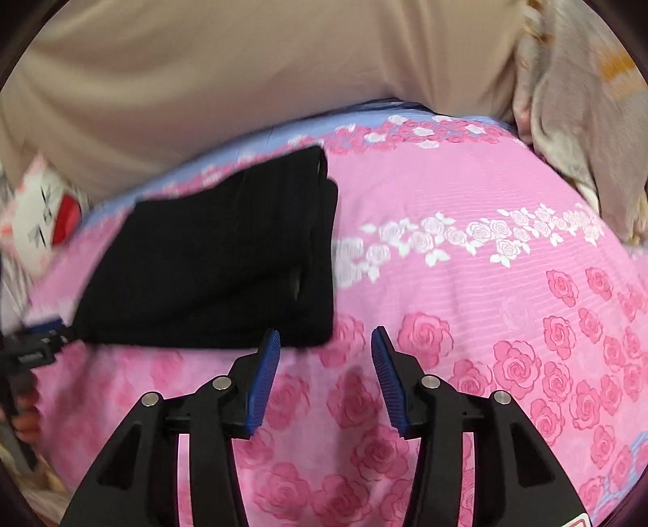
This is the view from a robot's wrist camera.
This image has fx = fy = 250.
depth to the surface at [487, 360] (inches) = 5.0
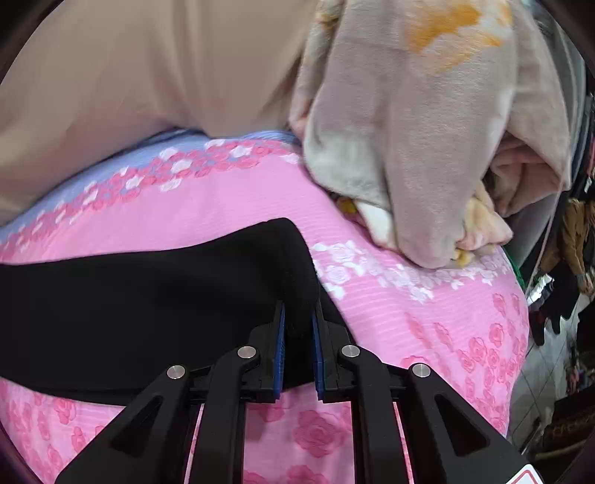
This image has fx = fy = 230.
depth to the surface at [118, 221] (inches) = 8.8
